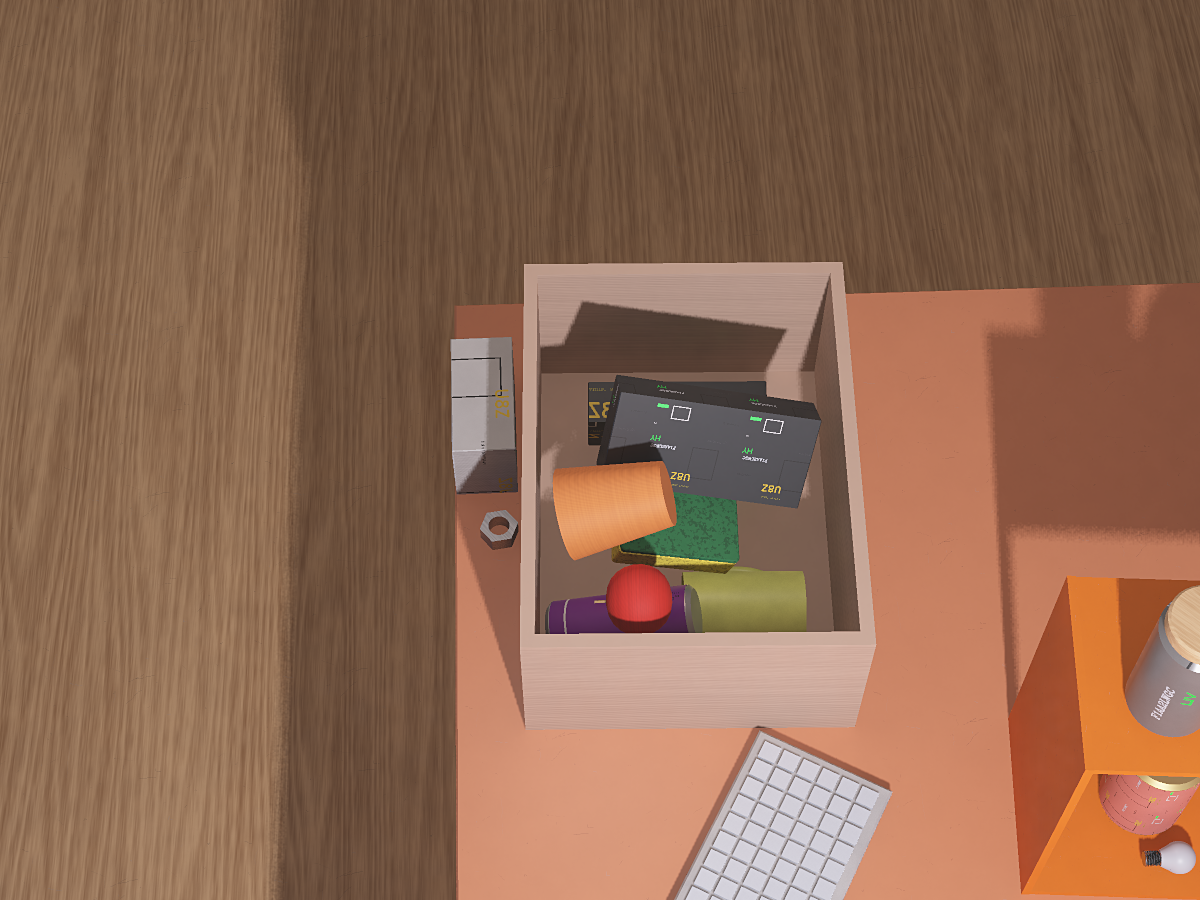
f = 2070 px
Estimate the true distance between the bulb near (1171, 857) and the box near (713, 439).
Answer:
0.54 m.
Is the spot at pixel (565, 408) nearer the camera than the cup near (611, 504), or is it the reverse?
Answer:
The cup near (611, 504).
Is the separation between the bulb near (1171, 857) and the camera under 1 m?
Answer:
Nope.
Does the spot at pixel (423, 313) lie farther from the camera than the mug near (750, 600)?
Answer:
Yep.
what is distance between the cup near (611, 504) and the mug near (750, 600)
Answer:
0.18 m.
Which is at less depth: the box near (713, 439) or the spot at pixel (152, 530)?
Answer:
The box near (713, 439).
